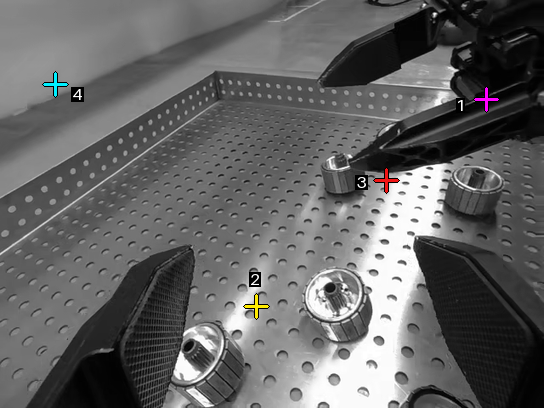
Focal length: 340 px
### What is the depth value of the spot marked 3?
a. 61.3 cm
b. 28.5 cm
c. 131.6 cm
b. 28.5 cm

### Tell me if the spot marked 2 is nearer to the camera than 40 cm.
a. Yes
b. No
a. Yes

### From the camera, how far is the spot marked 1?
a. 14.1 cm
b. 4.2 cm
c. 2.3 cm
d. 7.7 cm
a. 14.1 cm

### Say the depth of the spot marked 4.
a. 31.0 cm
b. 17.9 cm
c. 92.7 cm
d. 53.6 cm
d. 53.6 cm

